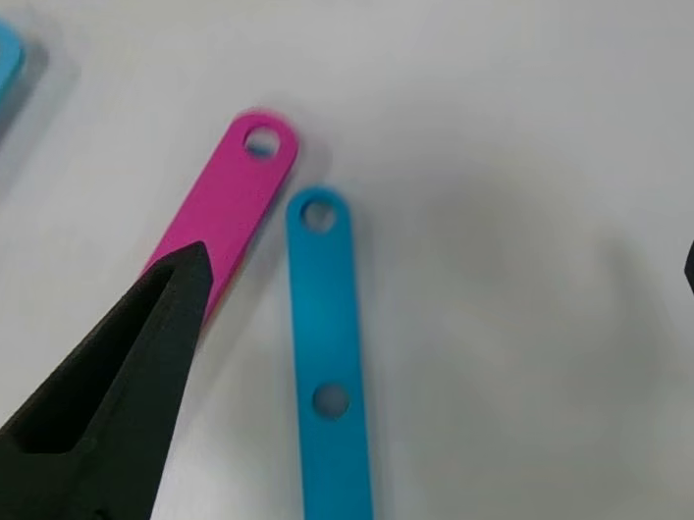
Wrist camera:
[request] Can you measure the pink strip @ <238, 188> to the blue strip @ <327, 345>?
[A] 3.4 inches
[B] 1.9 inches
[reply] B
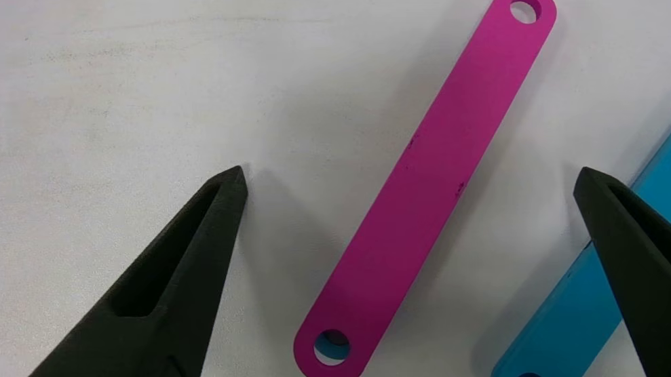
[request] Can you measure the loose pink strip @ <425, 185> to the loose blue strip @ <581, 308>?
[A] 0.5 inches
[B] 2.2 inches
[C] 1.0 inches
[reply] B
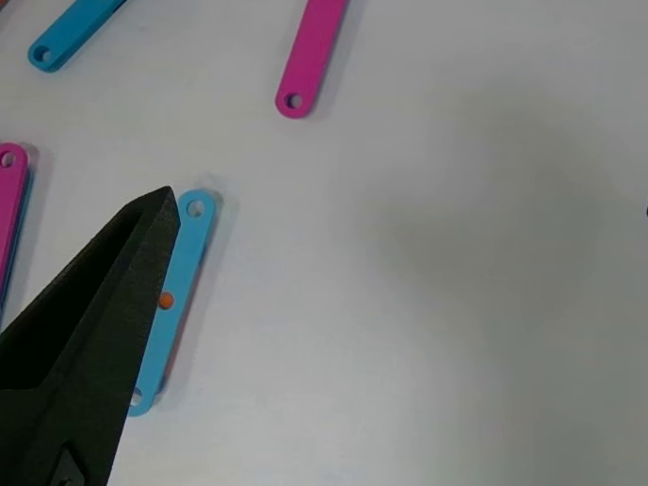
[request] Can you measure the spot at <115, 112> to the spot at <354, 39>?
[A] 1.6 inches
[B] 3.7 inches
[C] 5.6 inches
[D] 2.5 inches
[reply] C
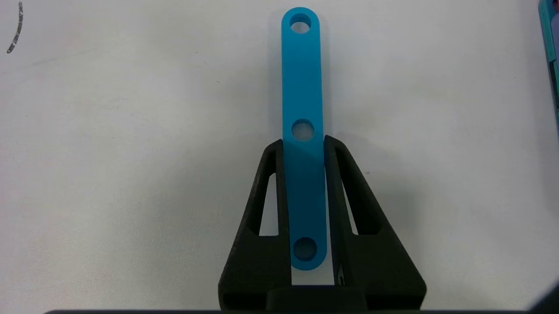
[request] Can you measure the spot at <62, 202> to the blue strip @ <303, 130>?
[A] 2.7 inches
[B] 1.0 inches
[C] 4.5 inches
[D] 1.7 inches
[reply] C
